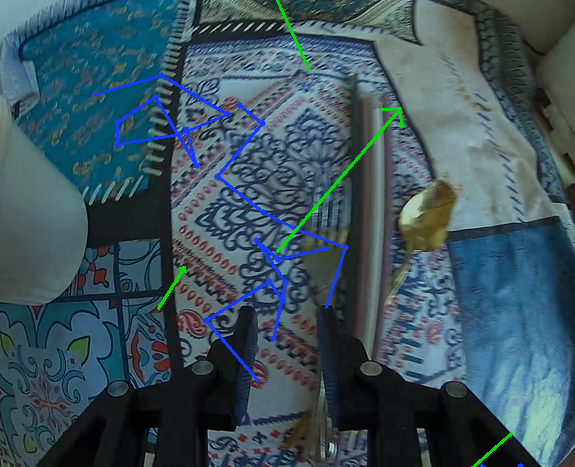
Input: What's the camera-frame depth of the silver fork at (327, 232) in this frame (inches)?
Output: 6.2 in
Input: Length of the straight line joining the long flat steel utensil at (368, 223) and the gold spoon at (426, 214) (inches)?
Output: 1.5 in
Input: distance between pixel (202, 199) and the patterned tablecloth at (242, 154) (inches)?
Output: 1.5 in
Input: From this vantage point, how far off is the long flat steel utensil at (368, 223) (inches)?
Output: 6.1 in
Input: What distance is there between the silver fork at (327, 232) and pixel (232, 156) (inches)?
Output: 2.8 in
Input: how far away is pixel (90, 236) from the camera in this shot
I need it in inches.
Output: 5.4 in
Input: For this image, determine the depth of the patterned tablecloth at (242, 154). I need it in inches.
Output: 6.5 in
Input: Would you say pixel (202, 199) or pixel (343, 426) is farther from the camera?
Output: pixel (202, 199)
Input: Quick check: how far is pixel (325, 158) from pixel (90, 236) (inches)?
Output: 6.0 in
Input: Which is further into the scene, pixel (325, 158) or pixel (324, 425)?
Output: pixel (325, 158)
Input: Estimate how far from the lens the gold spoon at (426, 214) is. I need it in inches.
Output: 6.2 in
